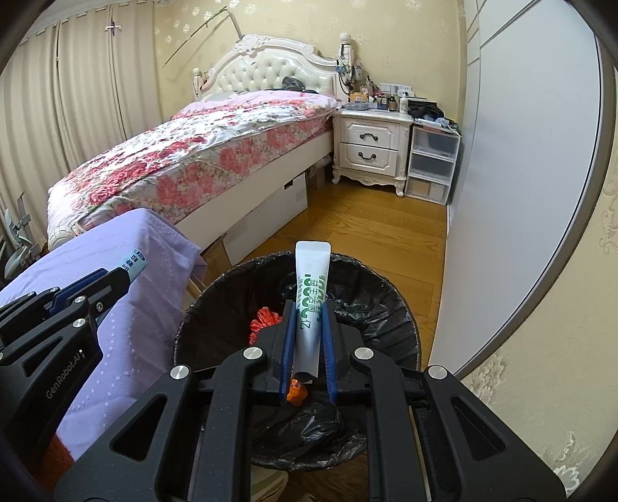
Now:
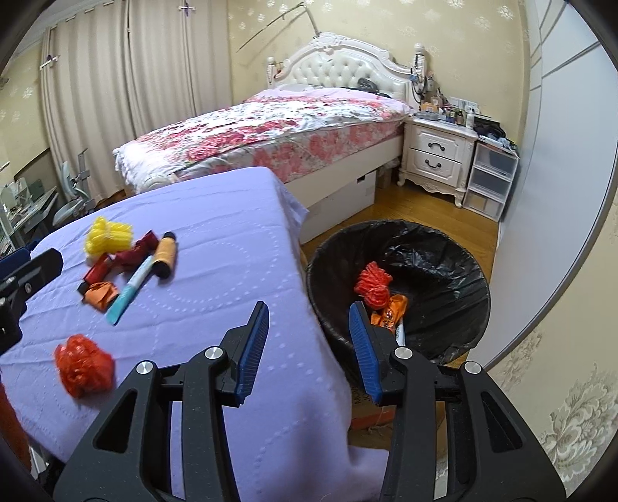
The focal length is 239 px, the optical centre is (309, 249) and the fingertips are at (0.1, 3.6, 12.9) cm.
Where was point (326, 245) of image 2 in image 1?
[200, 302]
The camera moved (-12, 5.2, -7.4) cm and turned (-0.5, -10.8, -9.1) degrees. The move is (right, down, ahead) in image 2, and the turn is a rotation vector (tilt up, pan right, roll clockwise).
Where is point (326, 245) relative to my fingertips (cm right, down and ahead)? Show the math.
Match in image 1: (200, 302)
Lens distortion: too large to triangulate
Estimated depth ≈ 37.0 cm
Right of the camera = (x − centre x) × depth / focal length = (326 − 309) × 37.0 / 239 = 2.6 cm
Down from the camera = (y − centre y) × depth / focal length = (245 − 249) × 37.0 / 239 = -0.6 cm
Offset = (right, down, depth) − fingertips = (2.6, -0.6, 37.0) − (0.1, 3.6, 12.9) = (2.5, -4.2, 24.1) cm
Would the fingertips close on that exact spot? no
